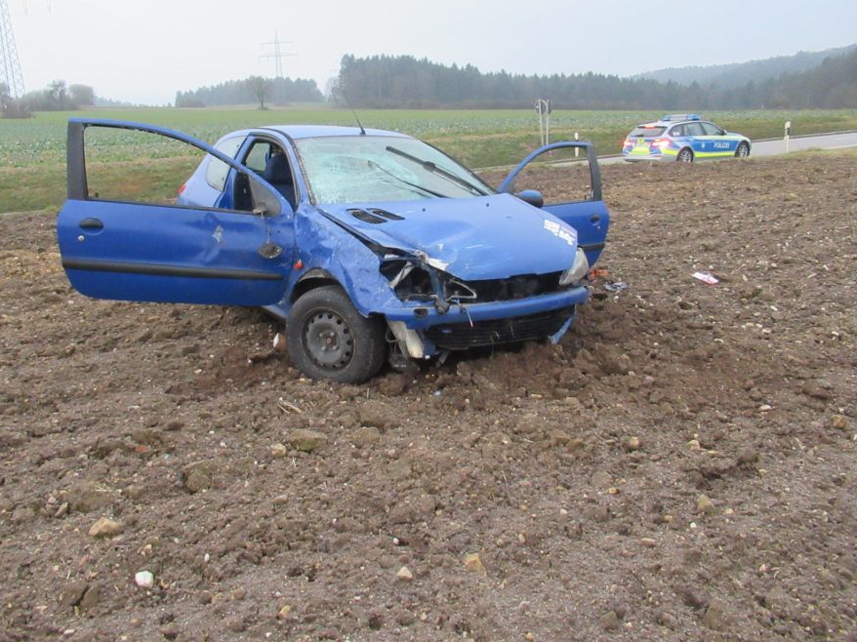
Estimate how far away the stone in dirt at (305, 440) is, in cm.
411.7
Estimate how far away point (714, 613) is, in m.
2.71
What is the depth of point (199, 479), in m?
3.74
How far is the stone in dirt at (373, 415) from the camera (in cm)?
438.7
